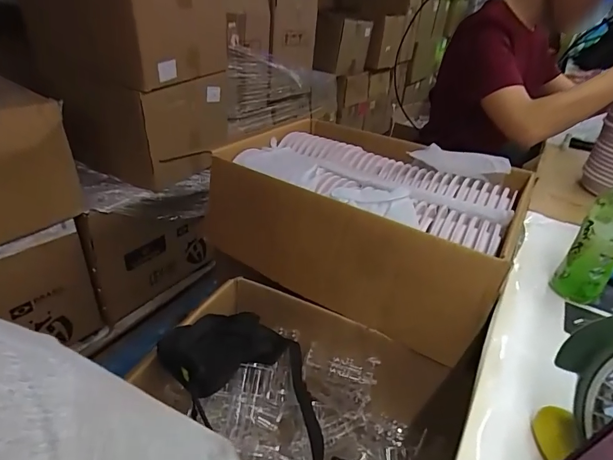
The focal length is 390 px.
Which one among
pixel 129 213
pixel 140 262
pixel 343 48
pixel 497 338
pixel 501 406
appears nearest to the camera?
pixel 501 406

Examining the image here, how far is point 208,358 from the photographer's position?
0.60 meters

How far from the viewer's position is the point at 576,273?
59.5cm

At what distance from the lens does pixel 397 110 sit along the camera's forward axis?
6.887 ft

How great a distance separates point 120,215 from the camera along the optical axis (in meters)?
1.16

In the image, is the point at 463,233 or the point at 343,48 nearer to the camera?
the point at 463,233

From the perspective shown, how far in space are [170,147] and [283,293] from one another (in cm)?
125.4

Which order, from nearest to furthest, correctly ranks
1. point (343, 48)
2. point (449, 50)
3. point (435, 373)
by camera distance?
point (435, 373), point (449, 50), point (343, 48)

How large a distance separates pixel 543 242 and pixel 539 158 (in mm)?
486

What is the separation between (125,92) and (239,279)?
3.316 ft

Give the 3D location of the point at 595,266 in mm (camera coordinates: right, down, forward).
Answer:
(407, 51, 578)

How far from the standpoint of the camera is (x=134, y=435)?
0.779ft

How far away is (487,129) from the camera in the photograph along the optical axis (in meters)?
1.10

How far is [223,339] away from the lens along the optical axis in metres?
0.64

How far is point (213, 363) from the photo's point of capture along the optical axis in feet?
1.99

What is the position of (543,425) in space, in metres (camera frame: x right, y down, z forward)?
(0.245, 0.203, 0.420)

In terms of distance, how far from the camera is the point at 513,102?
82.7 centimetres

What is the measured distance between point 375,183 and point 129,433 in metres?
0.70

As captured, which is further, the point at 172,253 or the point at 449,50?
the point at 172,253

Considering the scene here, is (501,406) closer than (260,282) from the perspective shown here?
Yes

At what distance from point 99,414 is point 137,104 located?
1411 millimetres

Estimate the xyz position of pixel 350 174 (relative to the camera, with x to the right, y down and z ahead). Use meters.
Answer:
(0.095, -0.121, 0.868)

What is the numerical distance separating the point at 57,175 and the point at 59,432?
98.7cm
